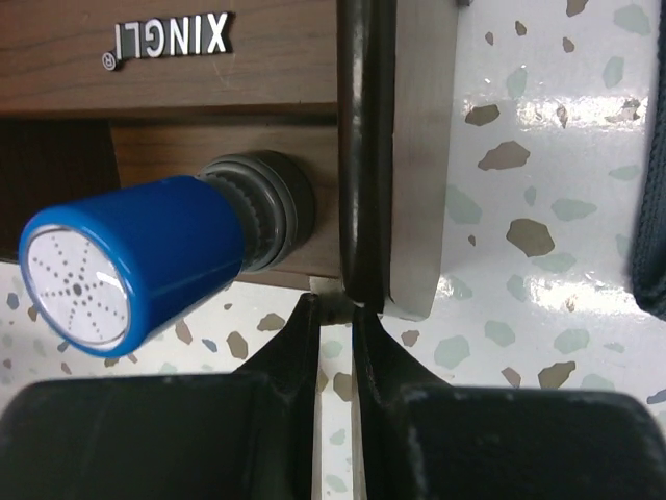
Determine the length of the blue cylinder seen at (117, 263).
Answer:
38 mm
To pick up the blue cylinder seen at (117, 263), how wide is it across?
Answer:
24 mm
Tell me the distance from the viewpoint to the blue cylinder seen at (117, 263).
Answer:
63 mm
